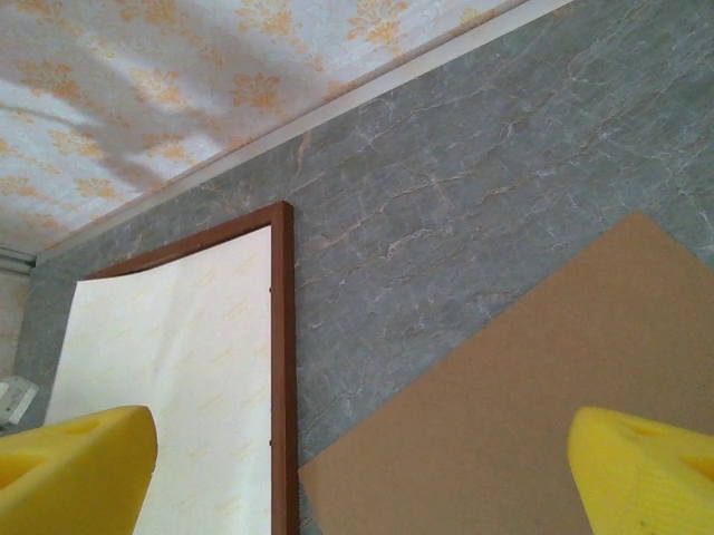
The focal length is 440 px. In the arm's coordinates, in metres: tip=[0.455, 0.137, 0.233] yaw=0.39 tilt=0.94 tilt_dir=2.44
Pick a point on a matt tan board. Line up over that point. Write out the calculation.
Matt tan board: pixel (462, 456)
Going straight down, the gripper lands at: (549, 421)
Offset right in the image: about -0.056 m
Offset up in the image: about -0.021 m
Image right, in the arm's axes = (cos(yaw), sin(yaw)) = (cos(0.39), sin(0.39)) = (0.925, 0.380)
Image up, in the arm's axes = (-sin(yaw), cos(yaw)) = (-0.380, 0.925)
Move = offset right * image right + offset up * image up = -0.056 * (0.925, 0.380) + (-0.021) * (-0.380, 0.925) = (-0.044, -0.041) m
Target = tip + move = (0.455, 0.137) + (-0.044, -0.041) = (0.411, 0.096) m
Distance to move = sqrt((-0.044)^2 + (-0.041)^2) = 0.060 m
Lined up before the move (within 0.02 m)? 0.060 >= 0.02, so no
